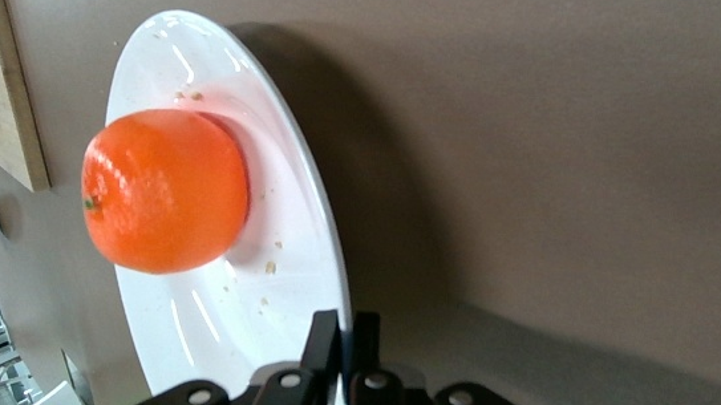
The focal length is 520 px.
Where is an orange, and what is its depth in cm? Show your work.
Location: (165, 198)
Opposite edges: (82, 191), (247, 191)
Span in pixels = 247 − 82 = 165 px
Actual span ≈ 6.4 cm
Depth = focal length × actual span ÷ span in pixels = 520 × 6.4 ÷ 165 = 20.2 cm
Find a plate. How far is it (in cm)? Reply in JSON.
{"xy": [227, 318], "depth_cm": 26.4}
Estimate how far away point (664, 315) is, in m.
0.126
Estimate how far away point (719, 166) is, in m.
0.110
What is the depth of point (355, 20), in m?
0.173
